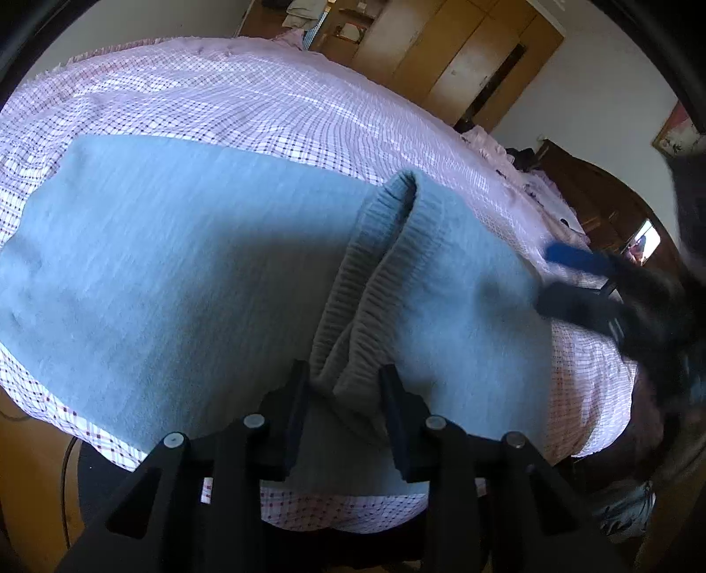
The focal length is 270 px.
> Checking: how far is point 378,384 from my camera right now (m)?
0.108 m
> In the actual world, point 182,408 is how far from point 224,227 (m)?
0.086 m
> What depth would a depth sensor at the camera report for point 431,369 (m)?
0.132 m
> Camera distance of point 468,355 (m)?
0.150 m
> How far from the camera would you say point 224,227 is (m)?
0.122 m
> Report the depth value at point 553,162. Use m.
1.358 m
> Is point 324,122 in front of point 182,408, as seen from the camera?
no
